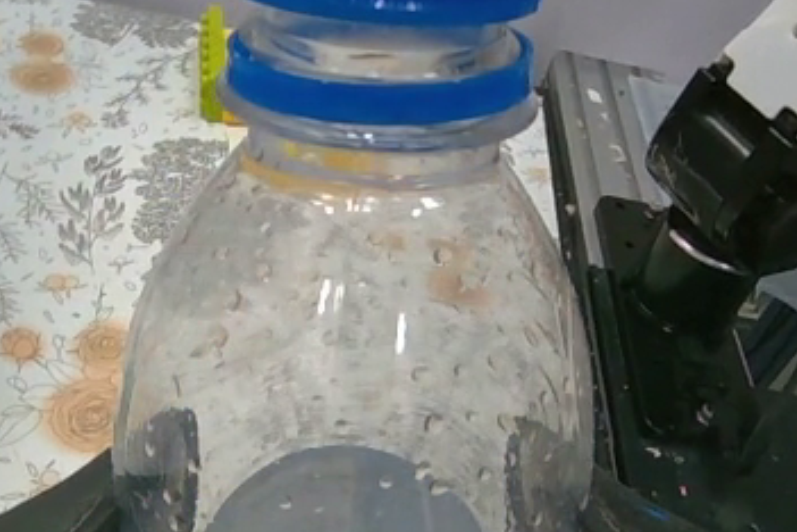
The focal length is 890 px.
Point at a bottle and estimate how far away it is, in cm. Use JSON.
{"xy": [350, 455], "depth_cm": 8.8}
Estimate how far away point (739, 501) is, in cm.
44.3
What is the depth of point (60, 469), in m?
0.380
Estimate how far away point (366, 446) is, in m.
0.088
